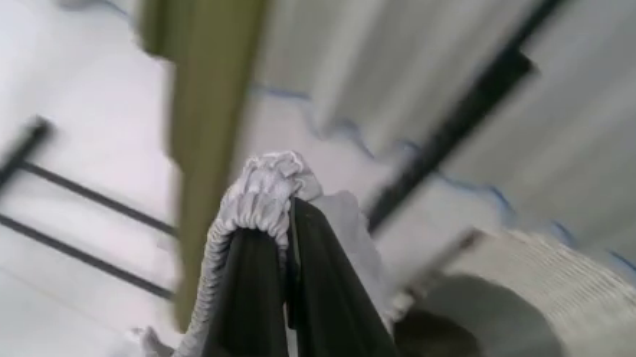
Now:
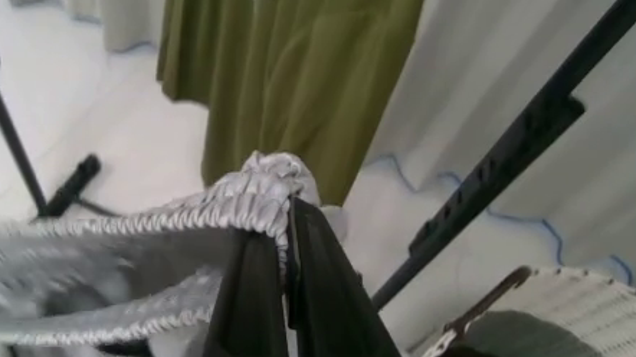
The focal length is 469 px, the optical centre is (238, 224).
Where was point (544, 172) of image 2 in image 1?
[498, 140]
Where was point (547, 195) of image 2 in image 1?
[500, 163]
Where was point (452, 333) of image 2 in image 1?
[410, 298]
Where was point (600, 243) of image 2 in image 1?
[547, 210]
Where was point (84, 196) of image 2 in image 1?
[32, 161]
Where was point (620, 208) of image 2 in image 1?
[567, 175]
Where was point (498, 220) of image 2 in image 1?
[448, 183]
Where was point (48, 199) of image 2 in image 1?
out of view
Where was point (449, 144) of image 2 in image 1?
[408, 111]
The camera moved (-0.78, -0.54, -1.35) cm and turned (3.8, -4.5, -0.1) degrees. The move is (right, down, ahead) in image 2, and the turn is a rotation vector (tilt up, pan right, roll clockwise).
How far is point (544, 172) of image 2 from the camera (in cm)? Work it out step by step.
In image 1: (498, 140)
Lens distortion: small
Without the rotation = (498, 140) rotated by (-3.8, 4.5, 0.1) degrees = (546, 169)
Disparity in y = 169 − 172 = -3 px, too small to triangulate
Estimated depth ≈ 111.0 cm
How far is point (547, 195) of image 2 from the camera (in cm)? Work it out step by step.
In image 1: (500, 163)
Lens distortion: small
Without the rotation = (500, 163) rotated by (-3.8, 4.5, 0.1) degrees = (549, 193)
Disparity in x = 549 − 547 = 2 px, too small to triangulate
Estimated depth ≈ 117.1 cm
